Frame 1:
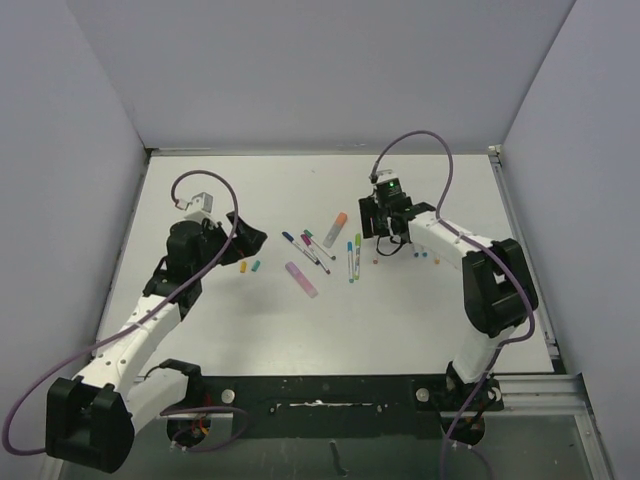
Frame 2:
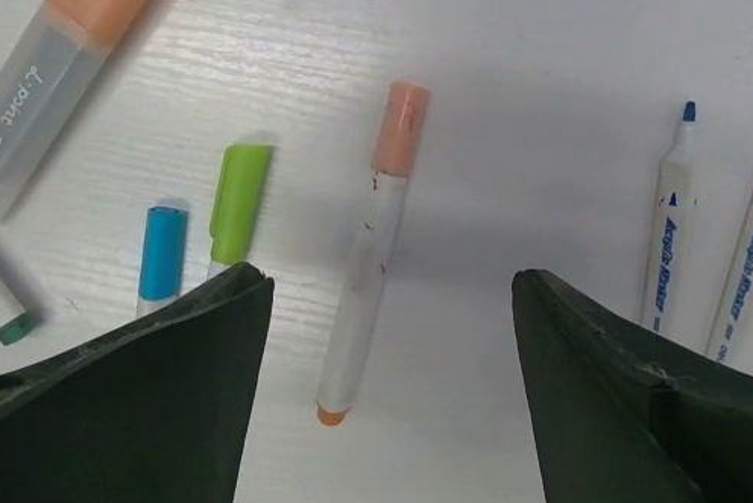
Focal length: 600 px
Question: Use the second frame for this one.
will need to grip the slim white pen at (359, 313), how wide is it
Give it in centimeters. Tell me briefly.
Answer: Something like 1.5 centimeters.

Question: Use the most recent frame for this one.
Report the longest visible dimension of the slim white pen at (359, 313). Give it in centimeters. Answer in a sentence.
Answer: I'd say 12.5 centimeters.

